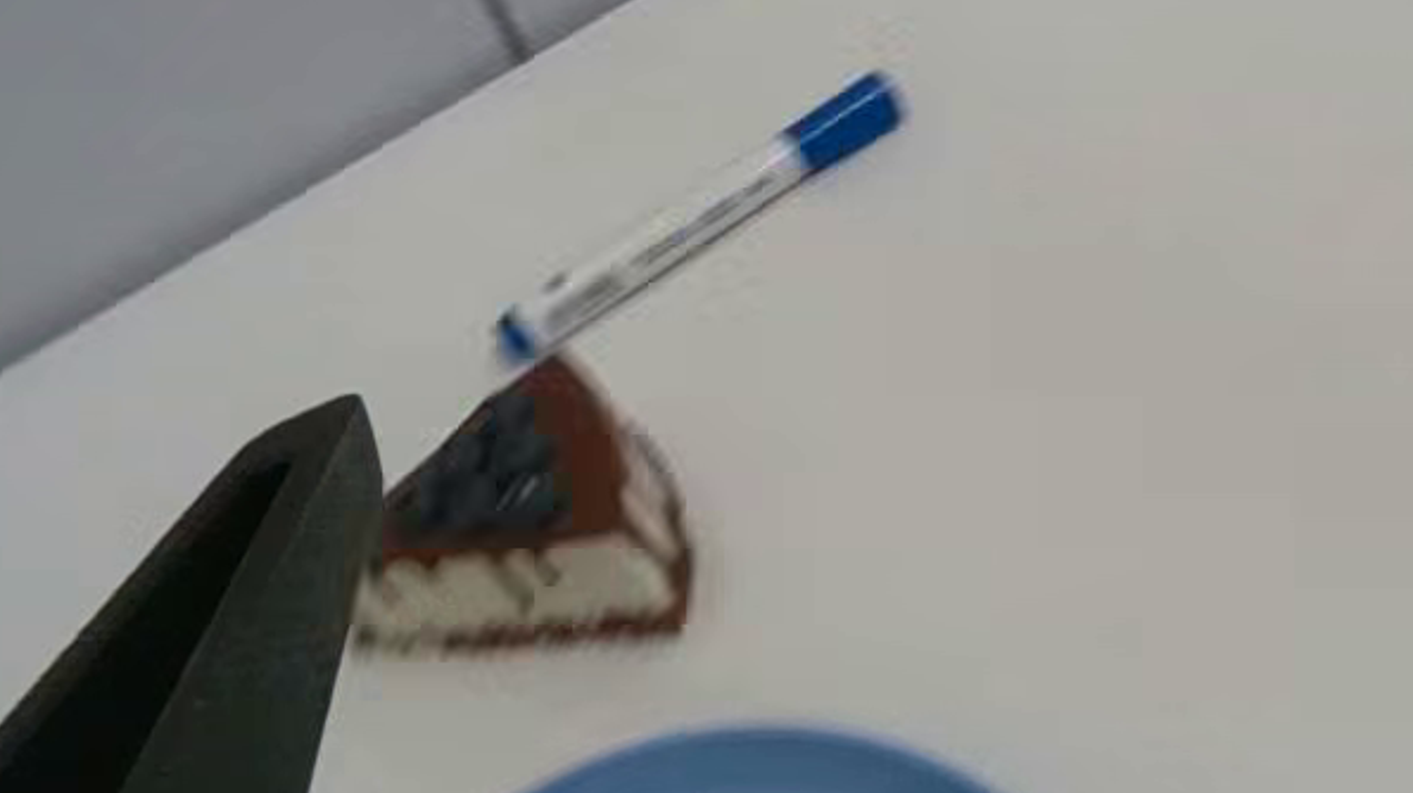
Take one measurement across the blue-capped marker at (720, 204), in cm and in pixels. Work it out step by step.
Actual size ≈ 14.4 cm
Opposite edges: (503, 345), (893, 92)
Size in pixels = √((893 - 503)² + (345 - 92)²) = 465 px
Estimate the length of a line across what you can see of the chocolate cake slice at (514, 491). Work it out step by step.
Actual size ≈ 6.7 cm
Opposite edges: (506, 389), (527, 644)
Size in pixels = √((527 - 506)² + (644 - 389)²) = 256 px
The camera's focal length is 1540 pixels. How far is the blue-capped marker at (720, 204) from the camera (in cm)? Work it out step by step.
Distance = focal length × actual size / size in pixels = 1540 × 14.4 / 465 = 47.7 cm
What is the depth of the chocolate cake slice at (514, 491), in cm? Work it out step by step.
Distance = focal length × actual size / size in pixels = 1540 × 6.7 / 256 = 40.3 cm
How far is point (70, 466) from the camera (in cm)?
50.3
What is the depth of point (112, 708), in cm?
8.8
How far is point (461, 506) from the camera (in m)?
0.377
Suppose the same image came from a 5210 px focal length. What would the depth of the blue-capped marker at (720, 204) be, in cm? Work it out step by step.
Distance = focal length × actual size / size in pixels = 5210 × 14.4 / 465 = 161.3 cm
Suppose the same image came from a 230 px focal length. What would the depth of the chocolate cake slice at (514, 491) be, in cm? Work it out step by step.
Distance = focal length × actual size / size in pixels = 230 × 6.7 / 256 = 6.0 cm
